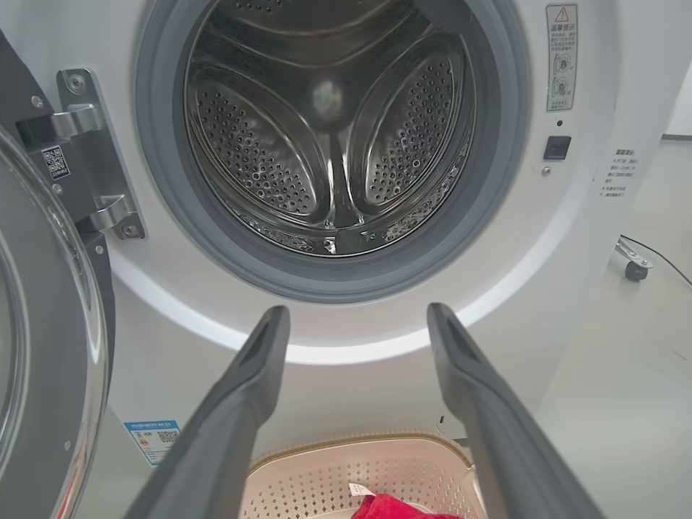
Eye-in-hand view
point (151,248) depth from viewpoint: 32 cm.
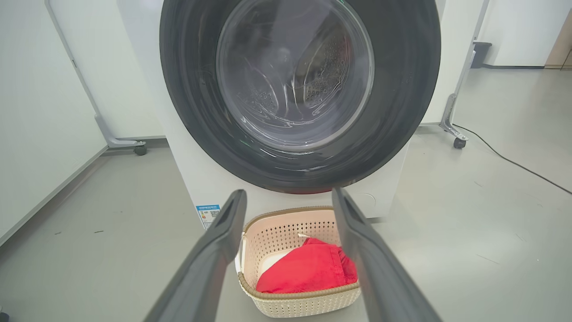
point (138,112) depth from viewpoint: 100 cm.
